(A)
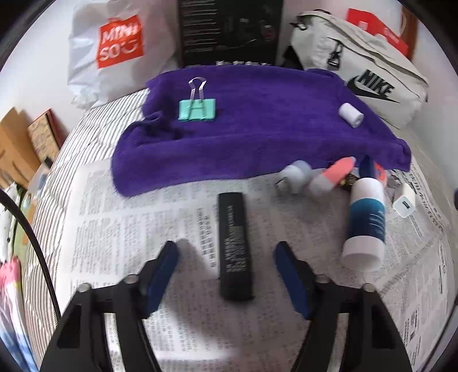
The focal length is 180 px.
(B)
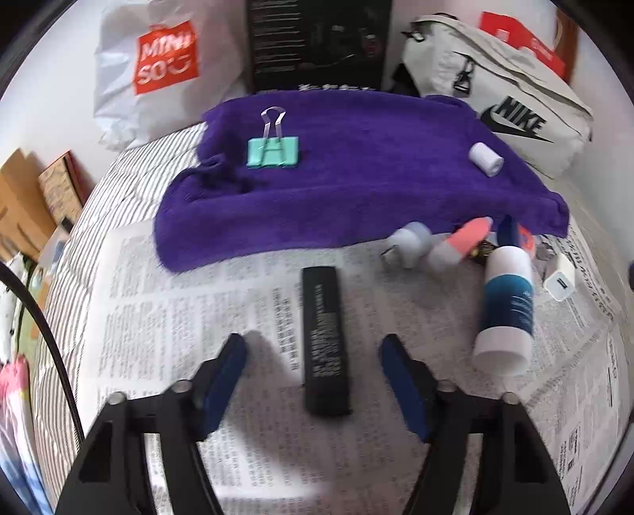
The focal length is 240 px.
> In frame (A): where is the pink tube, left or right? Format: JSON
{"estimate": "right"}
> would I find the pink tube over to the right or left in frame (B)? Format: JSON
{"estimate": "right"}
